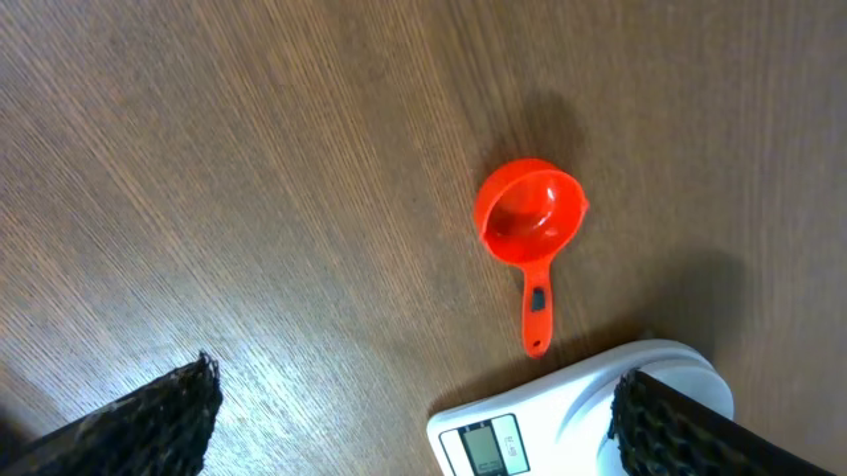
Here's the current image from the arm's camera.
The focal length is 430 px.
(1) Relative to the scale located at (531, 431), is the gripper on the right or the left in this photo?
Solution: left
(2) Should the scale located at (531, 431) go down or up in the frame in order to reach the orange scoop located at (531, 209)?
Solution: up
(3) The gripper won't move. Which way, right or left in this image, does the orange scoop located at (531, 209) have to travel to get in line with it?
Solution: left
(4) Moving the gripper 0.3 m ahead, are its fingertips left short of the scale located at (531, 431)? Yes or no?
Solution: no
